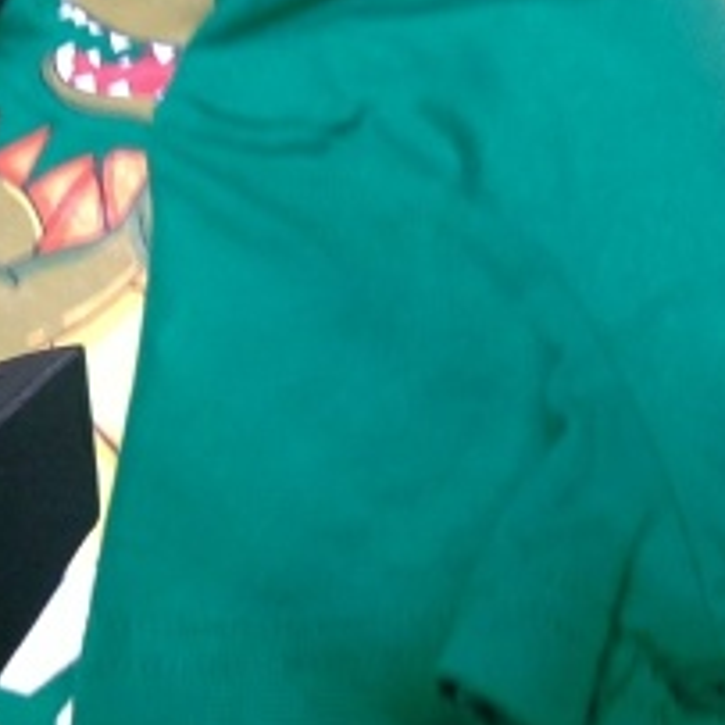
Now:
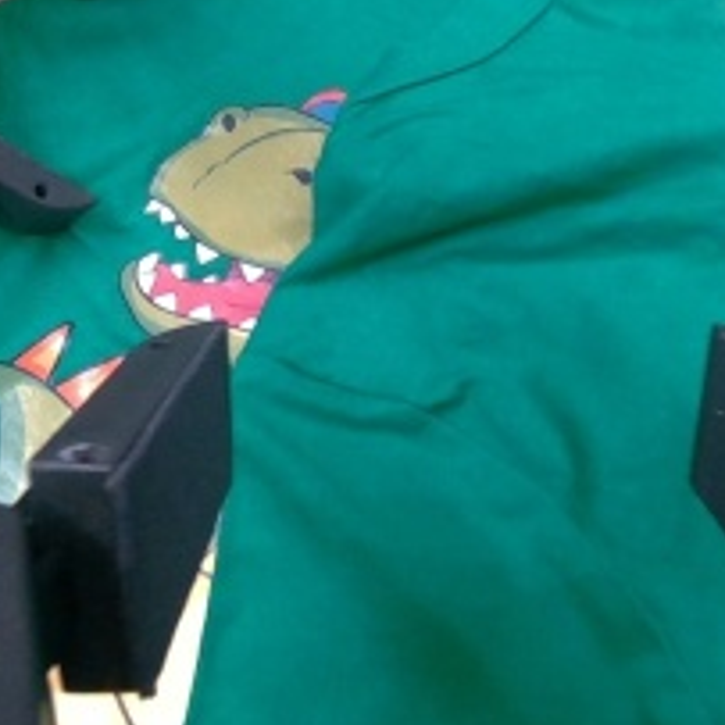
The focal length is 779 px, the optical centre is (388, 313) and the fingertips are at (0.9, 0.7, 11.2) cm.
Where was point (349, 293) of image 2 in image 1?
[252, 50]
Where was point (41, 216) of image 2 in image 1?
out of view
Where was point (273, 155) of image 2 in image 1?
out of view
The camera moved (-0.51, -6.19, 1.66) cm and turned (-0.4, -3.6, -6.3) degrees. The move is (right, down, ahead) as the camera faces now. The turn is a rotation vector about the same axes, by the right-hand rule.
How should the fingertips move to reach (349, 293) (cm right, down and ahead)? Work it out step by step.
Same point in image 1: (252, 50)
Lens distortion: small
With the camera's turn undone = (252, 50) rotated by (0.4, 3.6, 6.3) degrees = (331, 35)
Parallax in y = 35 - 293 = -258 px
Pixels from centre = 35 - 313 = -278 px
Depth = (focal length * move down - pixels from centre * move ahead) / parallax = (779 * (-6.19) - (-278) * 1.66) / (-258) = (-4822.01 - (-461.48)) / (-258) = -4360.53 / (-258) = 16.9 cm
Right of the camera = (x - centre x) * depth / focal length = (349 - 388) * 16.9 / 779 = -0.8 cm
Down from the camera = (y - centre y) * depth / focal length = (293 - 313) * 16.9 / 779 = -0.4 cm
Offset = (right, down, depth) - fingertips = (-0.8, -0.4, 16.9) - (0.9, 0.7, 11.2) = (-1.7, -1.1, 5.7) cm
Between the fingers? no
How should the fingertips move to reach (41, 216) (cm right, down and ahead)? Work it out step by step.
Same point in image 1: out of view, so can't triangulate
Depth ≈ 16.6 cm
Right of the camera = (x - centre x) * depth / focal length = (41 - 388) * 16.6 / 779 = -7.4 cm
Down from the camera = (y - centre y) * depth / focal length = (216 - 313) * 16.6 / 779 = -2.1 cm
Offset = (right, down, depth) - fingertips = (-7.4, -2.1, 16.6) - (0.9, 0.7, 11.2) = (-8.3, -2.8, 5.4) cm
Between the fingers? no
